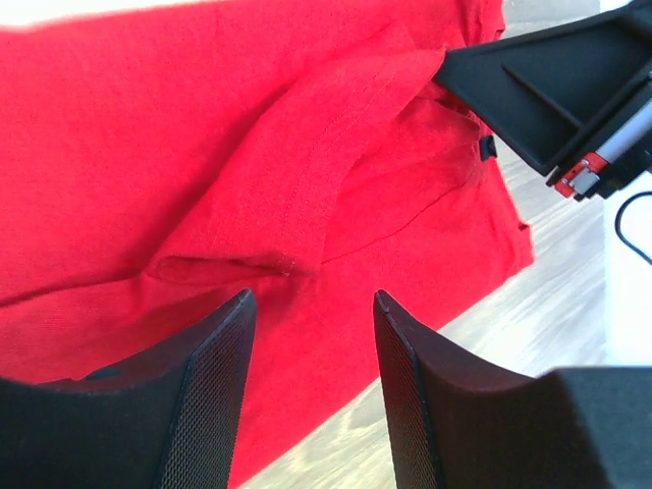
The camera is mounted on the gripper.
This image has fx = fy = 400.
Fingertips to the red cloth at column 198, row 153, what's the distance? (Unit: cm) Leave out the unit.
7.4
